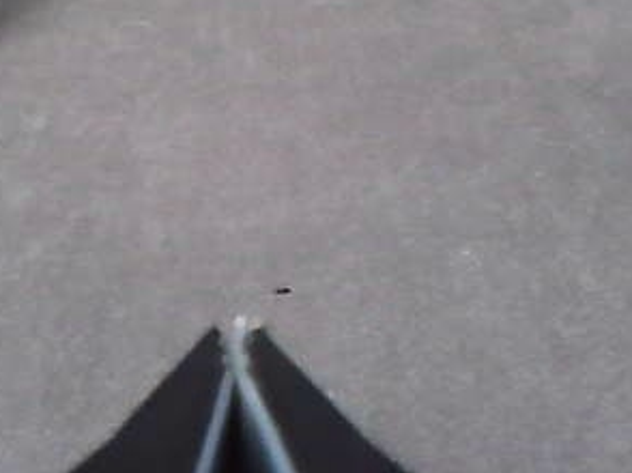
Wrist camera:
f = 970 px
(1) What's the camera depth reading for pixel <263, 256>? Use m.
Solution: 0.334
(2) Need to know if pixel <439, 125> is further from the camera than pixel <467, 233>.
Solution: Yes
(3) Work out whether pixel <160, 287> or pixel <555, 52> is the more distant one.
Solution: pixel <555, 52>
(4) is the camera less than 0.59 metres away from pixel <381, 291>
Solution: Yes
(5) In this picture, how far from the camera is pixel <497, 381>? Use m.
Solution: 0.296
